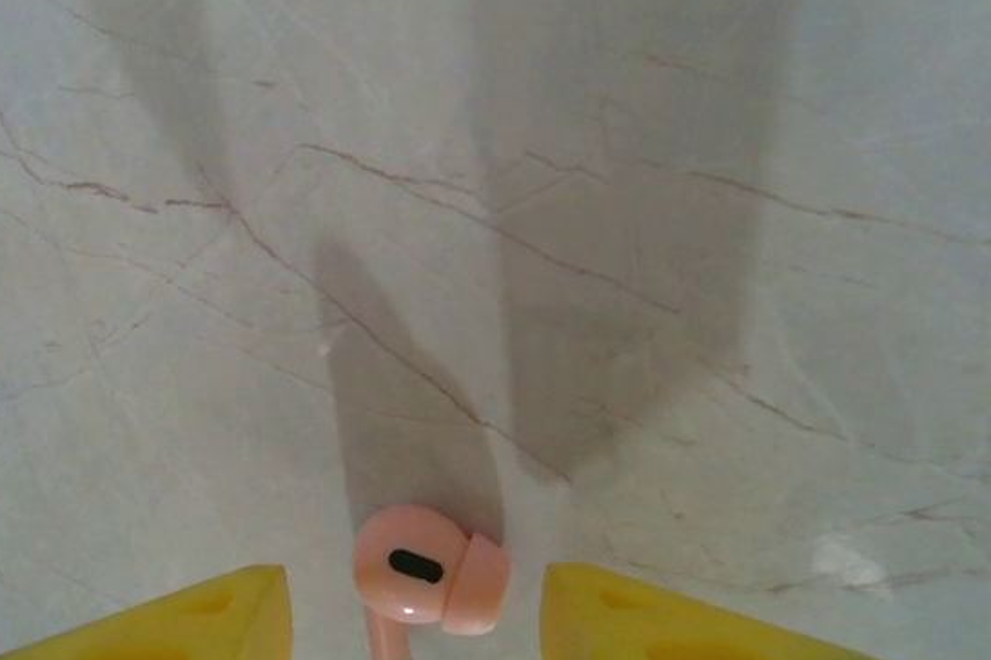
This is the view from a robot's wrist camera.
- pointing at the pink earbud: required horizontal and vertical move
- right 0.1 cm, up 0.2 cm
